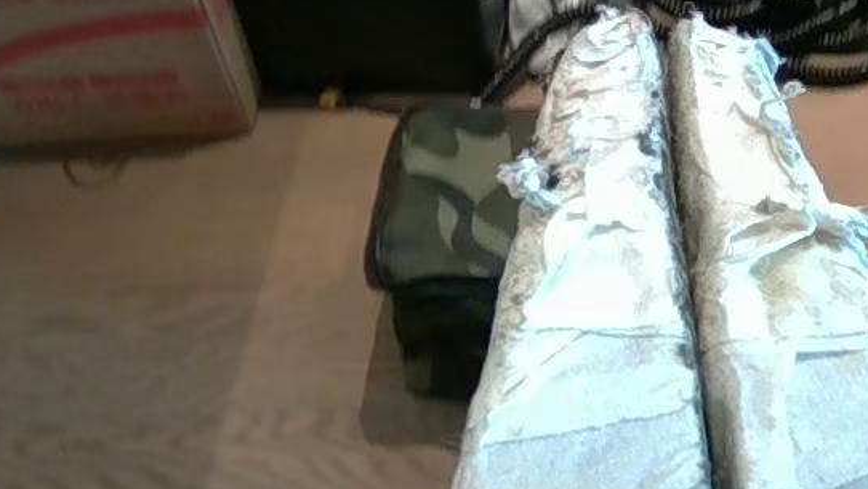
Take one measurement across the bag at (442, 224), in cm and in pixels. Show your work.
Physical size: about 23.9 cm
Edge pixels: (410, 389), (466, 108)
Size in pixels = sqrt((466 - 410)^2 + (389 - 108)^2) = 287 px
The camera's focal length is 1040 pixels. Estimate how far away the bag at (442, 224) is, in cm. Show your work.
Distance = focal length * physical size / size in pixels = 1040 * 23.9 / 287 = 86.6 cm
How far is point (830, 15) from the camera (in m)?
1.138
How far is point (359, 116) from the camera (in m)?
1.132
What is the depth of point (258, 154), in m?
1.099
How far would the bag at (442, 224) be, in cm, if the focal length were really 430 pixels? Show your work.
Distance = focal length * physical size / size in pixels = 430 * 23.9 / 287 = 35.8 cm
